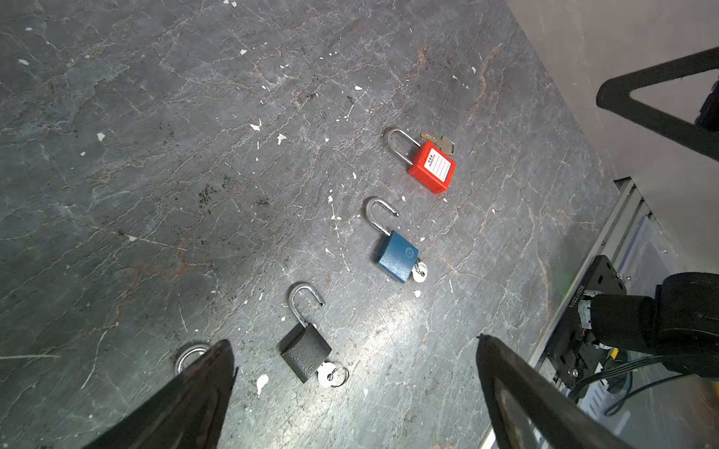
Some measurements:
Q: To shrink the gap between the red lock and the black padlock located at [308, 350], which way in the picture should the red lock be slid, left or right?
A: left
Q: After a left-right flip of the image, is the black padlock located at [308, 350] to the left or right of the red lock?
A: right
